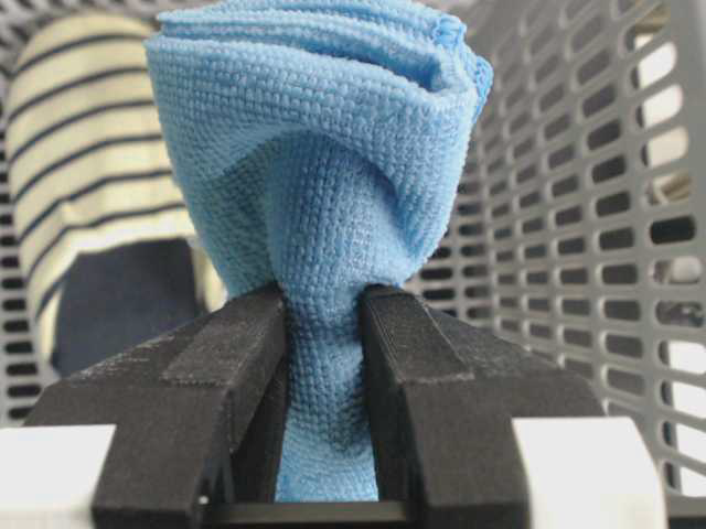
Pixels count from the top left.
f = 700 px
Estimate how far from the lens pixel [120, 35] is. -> Its depth is about 34.5 centimetres.
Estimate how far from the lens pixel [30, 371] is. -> Its depth is about 43.0 centimetres.
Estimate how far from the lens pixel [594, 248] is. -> Its depth is about 33.4 centimetres.
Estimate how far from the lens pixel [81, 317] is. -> Its depth is about 35.8 centimetres.
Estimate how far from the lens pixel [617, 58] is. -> Its depth is about 30.2 centimetres.
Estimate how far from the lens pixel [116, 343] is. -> Its depth is about 36.0 centimetres.
